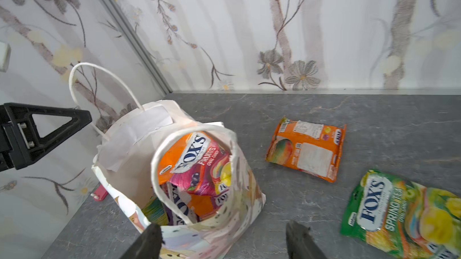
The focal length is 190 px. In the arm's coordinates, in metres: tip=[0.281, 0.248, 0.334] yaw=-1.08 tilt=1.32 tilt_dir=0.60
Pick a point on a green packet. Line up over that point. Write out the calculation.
Green packet: at (415, 220)
Going straight down, the gripper lands: below the image
Error right in the image ≈ 0.197 m
Error up in the image ≈ 0.082 m
Image right, in the arm's axes = (cos(yaw), sin(yaw)) = (cos(-1.08), sin(-1.08)) = (0.471, -0.882)
Image up, in the arm's axes = (-sin(yaw), cos(yaw)) = (0.882, 0.471)
Move = error right × image right + error up × image up = 0.197 × (0.471, -0.882) + 0.082 × (0.882, 0.471) = (0.165, -0.135) m
Goal = tip + move = (0.281, 0.248) + (0.165, -0.135) = (0.446, 0.113) m
Length of the move = √(0.165² + (-0.135)²) = 0.213 m
Already lined up (within 0.02 m)? 0.213 ≥ 0.02, so no
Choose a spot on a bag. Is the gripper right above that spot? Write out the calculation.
Bag: at (139, 139)
Going straight down, the gripper lands: below the image
Error right in the image ≈ -0.201 m
Error up in the image ≈ 0.213 m
Image right, in the arm's axes = (cos(yaw), sin(yaw)) = (cos(-1.08), sin(-1.08)) = (0.471, -0.882)
Image up, in the arm's axes = (-sin(yaw), cos(yaw)) = (0.882, 0.471)
Move = error right × image right + error up × image up = -0.201 × (0.471, -0.882) + 0.213 × (0.882, 0.471) = (0.093, 0.278) m
Goal = tip + move = (0.281, 0.248) + (0.093, 0.278) = (0.374, 0.526) m
Length of the move = √(0.093² + 0.278²) = 0.293 m
Lined up (within 0.02 m)? 0.293 ≥ 0.02, so no
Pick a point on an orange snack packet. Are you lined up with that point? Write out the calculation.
Orange snack packet: at (306, 145)
Going straight down, the gripper lands: below the image
Error right in the image ≈ 0.096 m
Error up in the image ≈ 0.255 m
Image right, in the arm's axes = (cos(yaw), sin(yaw)) = (cos(-1.08), sin(-1.08)) = (0.471, -0.882)
Image up, in the arm's axes = (-sin(yaw), cos(yaw)) = (0.882, 0.471)
Move = error right × image right + error up × image up = 0.096 × (0.471, -0.882) + 0.255 × (0.882, 0.471) = (0.270, 0.035) m
Goal = tip + move = (0.281, 0.248) + (0.270, 0.035) = (0.551, 0.283) m
Length of the move = √(0.270² + 0.035²) = 0.272 m
Lined up (within 0.02 m)? 0.272 ≥ 0.02, so no
